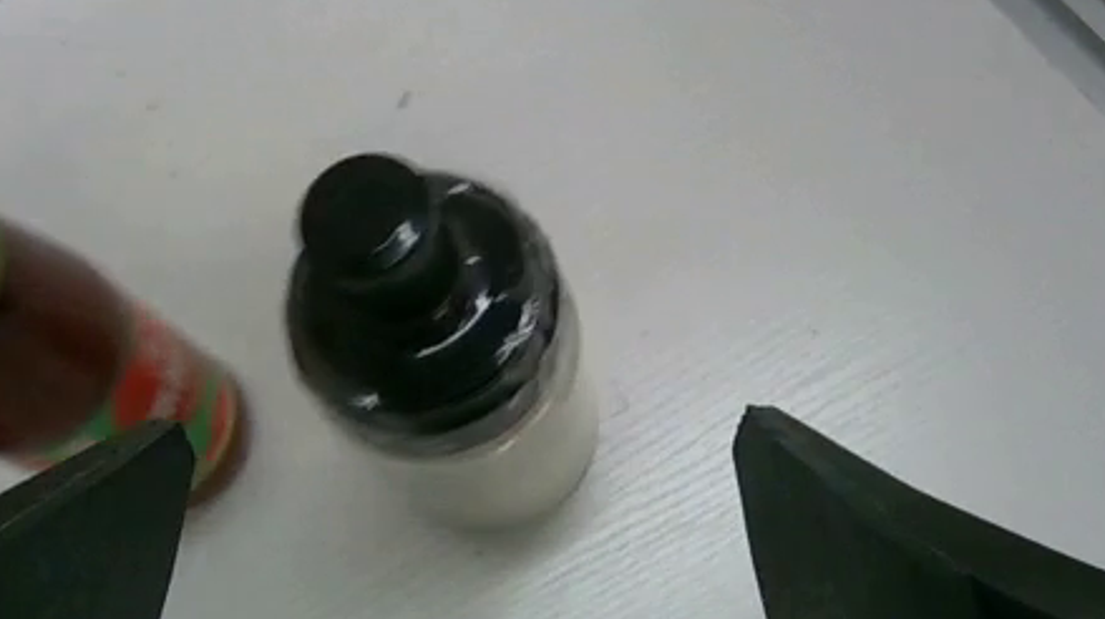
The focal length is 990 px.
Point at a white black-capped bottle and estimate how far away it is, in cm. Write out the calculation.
Position in the image: (429, 305)
Opposite edges: (298, 367), (574, 311)
Size in the image = √((574 − 298)² + (367 − 311)²) = 282 px
Physical size ≈ 5.8 cm
Distance from the camera = focal length × physical size / size in the image = 990 × 5.8 / 282 = 20.4 cm
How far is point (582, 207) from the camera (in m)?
0.326
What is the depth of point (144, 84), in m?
0.372
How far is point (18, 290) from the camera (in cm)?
20.1
